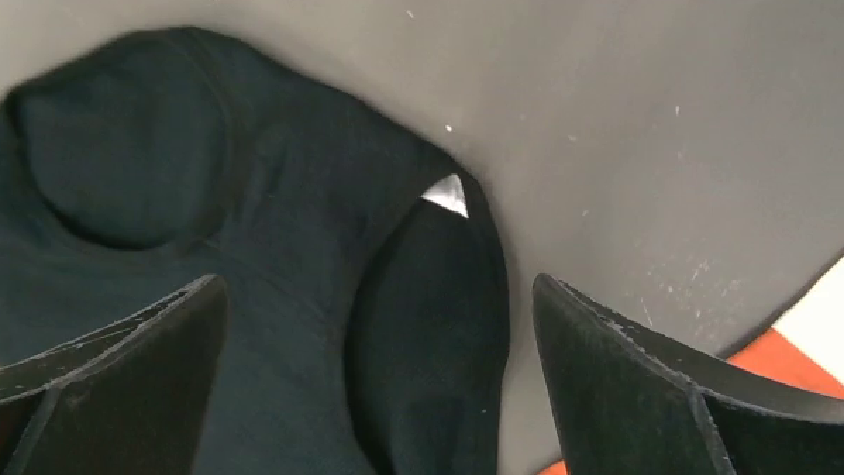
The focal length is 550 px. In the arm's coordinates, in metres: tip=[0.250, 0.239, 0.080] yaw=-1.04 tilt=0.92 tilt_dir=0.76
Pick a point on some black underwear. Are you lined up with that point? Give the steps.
Black underwear: at (254, 292)
Spot straight below the gripper: (426, 268)
Error right in the picture: about -0.074 m
Error up in the picture: about -0.013 m
Picture right, in the arm's axes = (cos(yaw), sin(yaw)) = (cos(-1.04), sin(-1.04)) = (0.506, -0.862)
Picture up, in the arm's axes = (-sin(yaw), cos(yaw)) = (0.862, 0.506)
Move = error right * picture right + error up * picture up = -0.074 * (0.506, -0.862) + (-0.013) * (0.862, 0.506) = (-0.049, 0.057) m
New position = tip + move = (0.250, 0.239) + (-0.049, 0.057) = (0.201, 0.296) m
Distance to move = sqrt((-0.049)^2 + 0.057^2) = 0.075 m
Lined up (within 0.02 m)? 0.075 >= 0.02, so no
